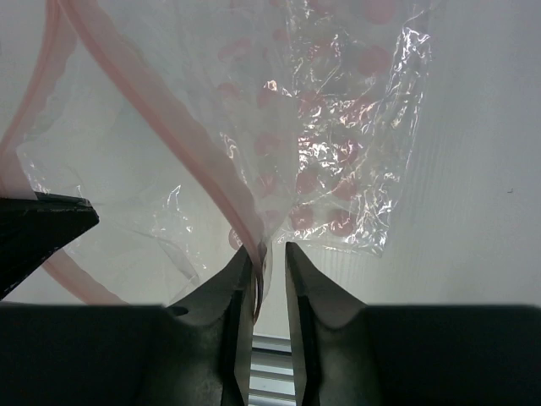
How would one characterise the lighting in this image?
Somewhat dim, with bright glare on shiny areas.
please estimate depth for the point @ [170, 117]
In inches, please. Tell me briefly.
Maybe 13.4 inches.
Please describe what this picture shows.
Dark gripper fingers hold the pink-banded edge of a clear plastic bag with a pink pattern above a pale surface, while another black tip is visible at the left.
